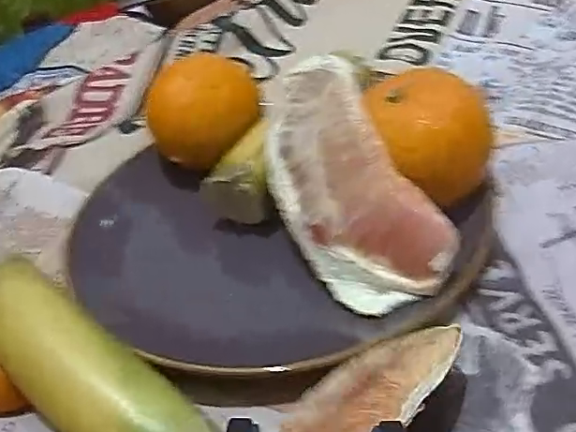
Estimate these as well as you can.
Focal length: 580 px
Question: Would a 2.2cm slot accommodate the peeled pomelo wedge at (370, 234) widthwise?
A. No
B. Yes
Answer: A. No

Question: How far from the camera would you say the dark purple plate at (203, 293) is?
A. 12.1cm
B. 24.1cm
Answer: B. 24.1cm

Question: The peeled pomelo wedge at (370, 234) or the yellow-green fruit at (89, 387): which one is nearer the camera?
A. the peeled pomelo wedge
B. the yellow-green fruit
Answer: B. the yellow-green fruit

